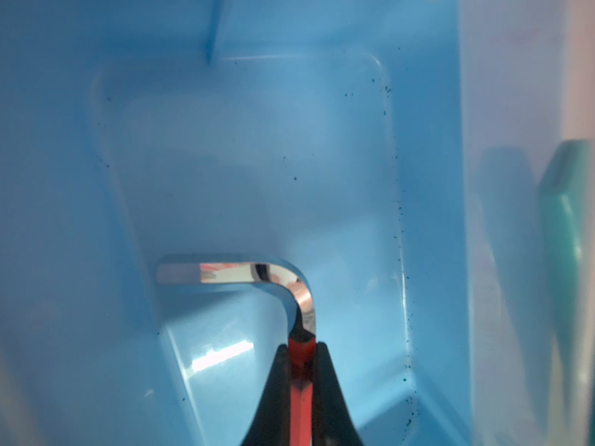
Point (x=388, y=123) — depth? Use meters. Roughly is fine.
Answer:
approx. 0.14 meters
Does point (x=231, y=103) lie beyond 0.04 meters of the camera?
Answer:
yep
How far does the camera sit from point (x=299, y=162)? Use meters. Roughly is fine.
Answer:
approx. 0.12 meters
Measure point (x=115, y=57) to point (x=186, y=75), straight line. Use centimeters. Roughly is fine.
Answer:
approx. 2 centimeters
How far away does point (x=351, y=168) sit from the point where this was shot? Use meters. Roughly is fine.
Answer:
approx. 0.13 meters
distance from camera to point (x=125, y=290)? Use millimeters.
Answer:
approx. 99 millimeters
